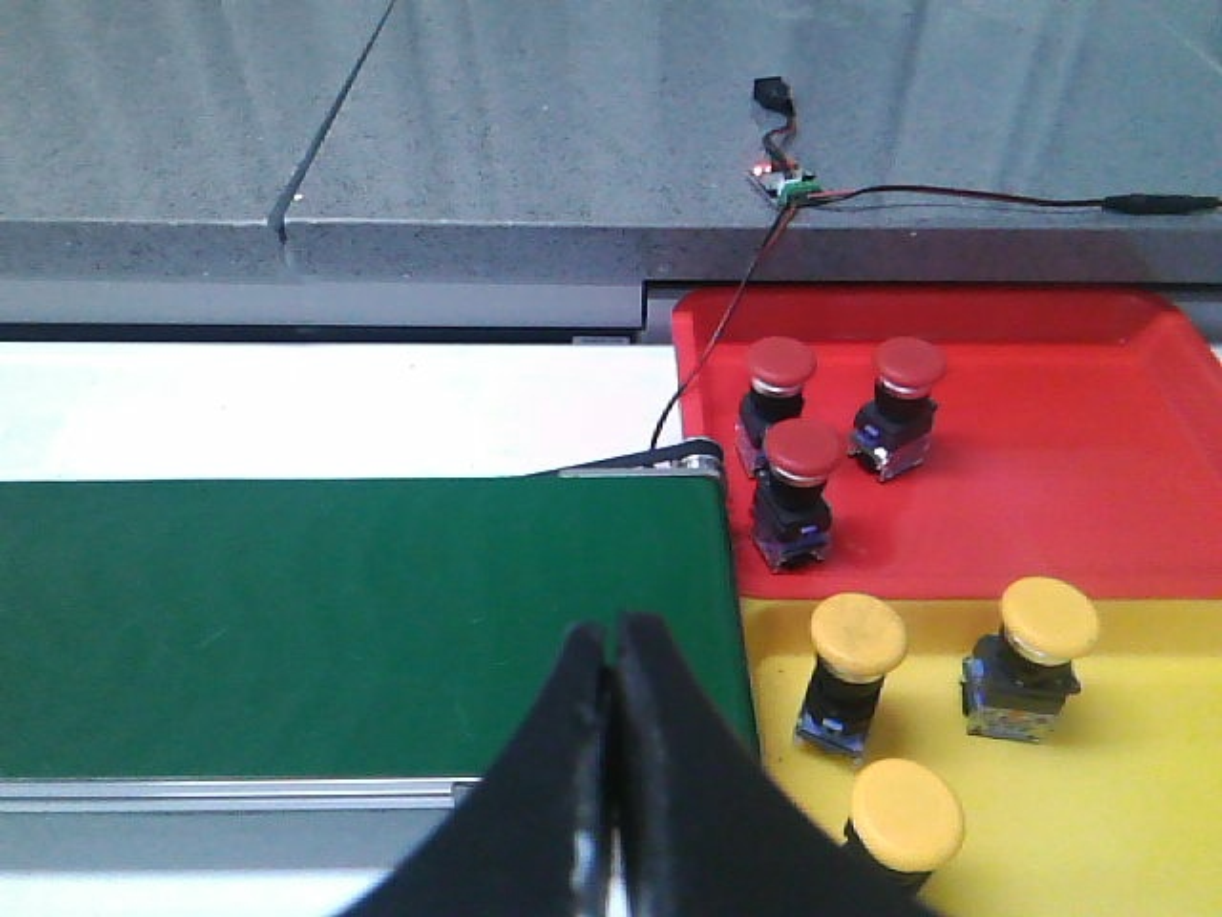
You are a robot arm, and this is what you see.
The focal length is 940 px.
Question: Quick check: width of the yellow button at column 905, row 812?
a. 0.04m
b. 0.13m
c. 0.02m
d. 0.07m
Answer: a.

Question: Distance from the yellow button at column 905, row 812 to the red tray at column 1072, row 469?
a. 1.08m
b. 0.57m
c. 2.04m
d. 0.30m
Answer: d.

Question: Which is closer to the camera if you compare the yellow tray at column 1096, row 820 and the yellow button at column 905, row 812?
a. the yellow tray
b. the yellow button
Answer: b.

